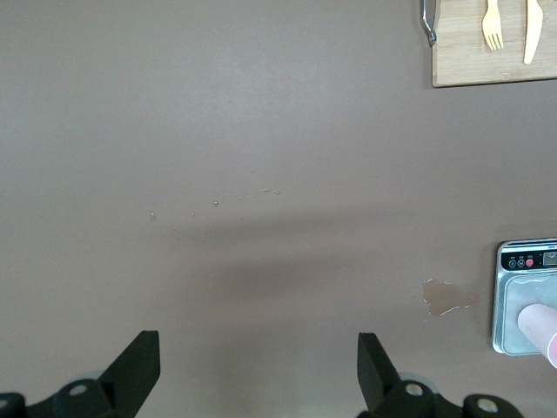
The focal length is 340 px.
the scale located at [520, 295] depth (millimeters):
554
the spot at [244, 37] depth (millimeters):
498
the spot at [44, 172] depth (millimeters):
529
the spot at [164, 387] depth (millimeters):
605
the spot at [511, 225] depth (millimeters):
563
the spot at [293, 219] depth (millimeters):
553
